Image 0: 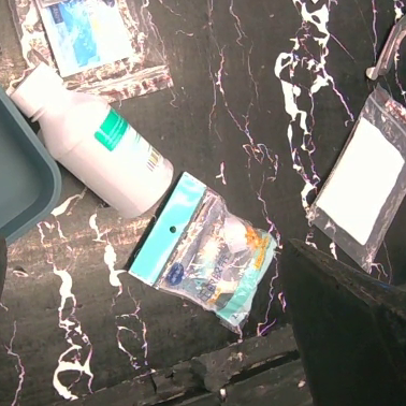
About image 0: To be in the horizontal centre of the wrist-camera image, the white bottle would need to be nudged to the right.
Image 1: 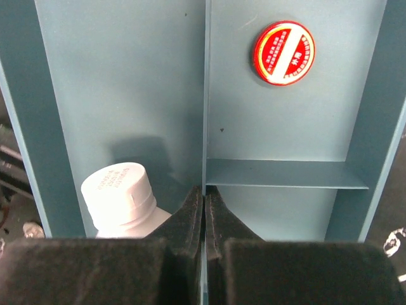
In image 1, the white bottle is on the left.
